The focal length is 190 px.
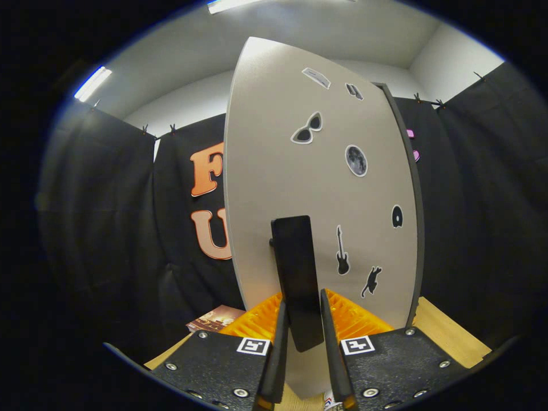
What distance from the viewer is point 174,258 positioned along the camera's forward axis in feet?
3.166

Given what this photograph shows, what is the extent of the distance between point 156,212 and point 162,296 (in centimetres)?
56.9

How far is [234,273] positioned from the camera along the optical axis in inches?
35.60

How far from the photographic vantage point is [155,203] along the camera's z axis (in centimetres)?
99.3

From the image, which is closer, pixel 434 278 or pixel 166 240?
pixel 434 278

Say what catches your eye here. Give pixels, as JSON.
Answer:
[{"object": "door handle", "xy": [296, 279]}]

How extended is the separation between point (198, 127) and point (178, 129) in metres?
0.188

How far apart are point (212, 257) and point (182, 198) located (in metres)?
0.418

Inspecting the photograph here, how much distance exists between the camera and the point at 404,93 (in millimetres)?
975

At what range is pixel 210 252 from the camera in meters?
0.939

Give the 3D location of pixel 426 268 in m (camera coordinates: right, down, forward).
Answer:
(0.775, 0.379, 0.680)

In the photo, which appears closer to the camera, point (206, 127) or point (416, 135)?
point (416, 135)

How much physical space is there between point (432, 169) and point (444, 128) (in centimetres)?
38.8

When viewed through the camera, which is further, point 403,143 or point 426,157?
point 426,157

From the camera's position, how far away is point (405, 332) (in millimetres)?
50

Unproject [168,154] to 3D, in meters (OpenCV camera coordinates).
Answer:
(-0.726, -0.389, 1.069)

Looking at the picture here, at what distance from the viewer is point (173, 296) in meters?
0.871

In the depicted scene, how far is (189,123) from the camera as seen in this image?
3.633ft
